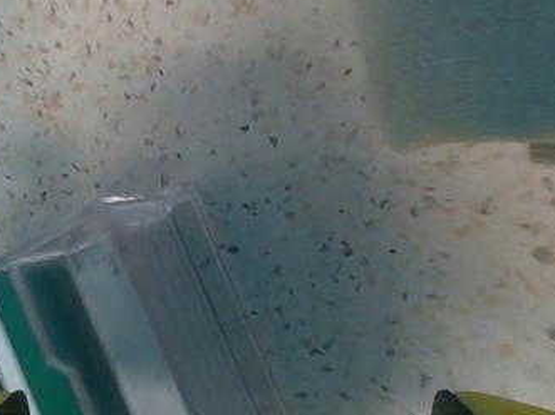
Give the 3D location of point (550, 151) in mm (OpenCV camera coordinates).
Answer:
(45, -9, 113)

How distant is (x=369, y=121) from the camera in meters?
0.155

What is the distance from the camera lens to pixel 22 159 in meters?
0.197

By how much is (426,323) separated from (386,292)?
12 millimetres

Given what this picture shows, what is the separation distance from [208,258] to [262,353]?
0.094 feet

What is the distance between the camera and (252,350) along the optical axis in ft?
0.565

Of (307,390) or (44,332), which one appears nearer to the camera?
(44,332)

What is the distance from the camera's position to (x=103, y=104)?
0.182 metres

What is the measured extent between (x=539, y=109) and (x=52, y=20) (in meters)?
0.143

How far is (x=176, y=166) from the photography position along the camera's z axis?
0.176 m

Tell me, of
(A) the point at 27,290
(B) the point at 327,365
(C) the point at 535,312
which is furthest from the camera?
(B) the point at 327,365

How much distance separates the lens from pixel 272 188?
0.548 feet

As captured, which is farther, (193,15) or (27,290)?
(193,15)

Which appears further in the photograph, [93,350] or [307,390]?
[307,390]

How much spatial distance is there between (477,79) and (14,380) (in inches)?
3.76

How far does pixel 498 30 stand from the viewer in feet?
0.310

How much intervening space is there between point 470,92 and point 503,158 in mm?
56

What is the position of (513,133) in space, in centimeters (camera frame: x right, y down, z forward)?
(3.2, -1.0, 9.1)

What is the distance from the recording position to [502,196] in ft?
0.483

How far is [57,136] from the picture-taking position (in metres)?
0.190

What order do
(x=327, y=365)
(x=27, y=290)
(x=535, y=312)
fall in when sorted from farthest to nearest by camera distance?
1. (x=327, y=365)
2. (x=535, y=312)
3. (x=27, y=290)

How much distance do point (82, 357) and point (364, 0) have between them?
82 mm

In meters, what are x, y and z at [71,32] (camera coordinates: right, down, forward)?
(-0.059, -0.050, 0.182)
